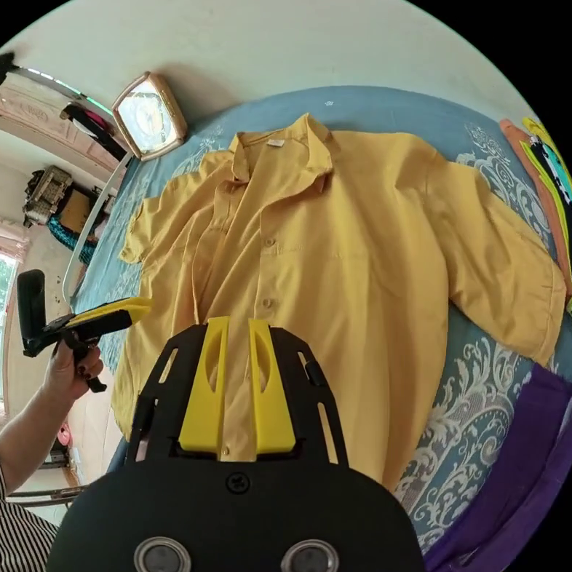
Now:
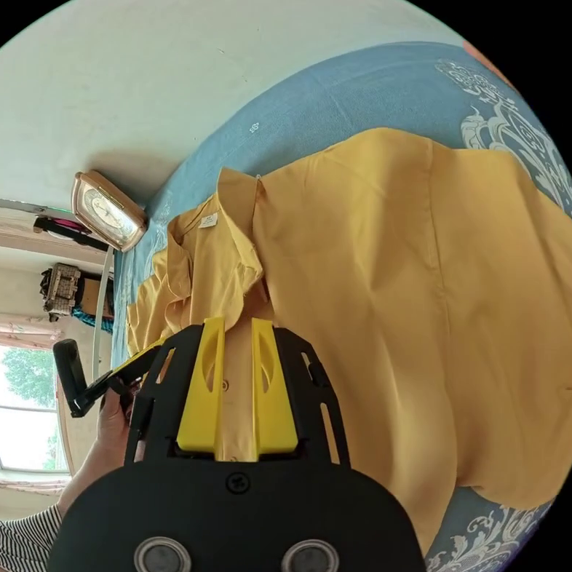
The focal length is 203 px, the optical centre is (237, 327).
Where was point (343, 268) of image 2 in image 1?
[378, 183]
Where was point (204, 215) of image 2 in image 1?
[272, 138]
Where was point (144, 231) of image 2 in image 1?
[182, 143]
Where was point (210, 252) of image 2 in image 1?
[274, 160]
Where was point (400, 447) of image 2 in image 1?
[411, 268]
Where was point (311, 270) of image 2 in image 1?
[359, 180]
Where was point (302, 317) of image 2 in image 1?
[349, 200]
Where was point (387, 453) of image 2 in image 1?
[404, 272]
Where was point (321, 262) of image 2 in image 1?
[365, 178]
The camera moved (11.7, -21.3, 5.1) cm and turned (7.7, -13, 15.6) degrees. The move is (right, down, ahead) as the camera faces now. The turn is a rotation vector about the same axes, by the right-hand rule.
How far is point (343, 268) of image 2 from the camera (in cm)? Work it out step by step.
Same point in image 1: (378, 183)
Lens distortion: too large to triangulate
Estimated depth ≈ 16.8 cm
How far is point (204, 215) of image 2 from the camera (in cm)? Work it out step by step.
Same point in image 1: (272, 138)
Lens distortion: too large to triangulate
Estimated depth ≈ 36.7 cm
